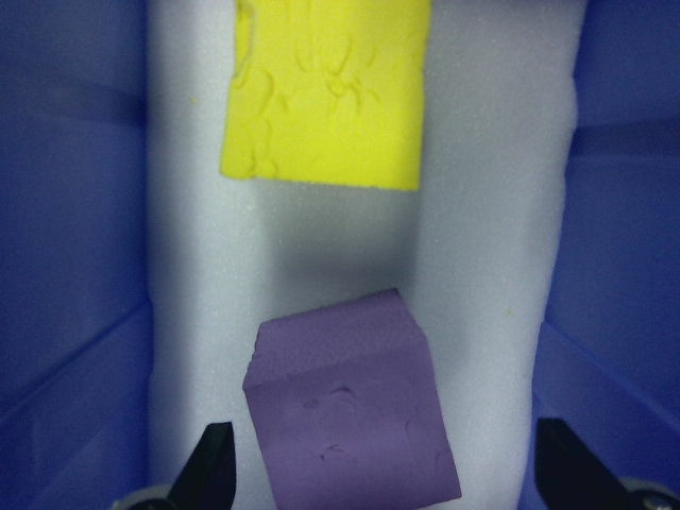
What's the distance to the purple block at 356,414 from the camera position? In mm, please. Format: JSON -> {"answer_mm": 158}
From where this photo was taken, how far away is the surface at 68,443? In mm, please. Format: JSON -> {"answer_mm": 157}
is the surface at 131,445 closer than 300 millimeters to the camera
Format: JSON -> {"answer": true}
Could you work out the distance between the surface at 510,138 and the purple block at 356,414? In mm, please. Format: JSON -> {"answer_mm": 128}
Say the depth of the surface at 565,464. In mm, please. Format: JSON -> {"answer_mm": 120}
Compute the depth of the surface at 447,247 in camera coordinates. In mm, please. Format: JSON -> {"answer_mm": 213}
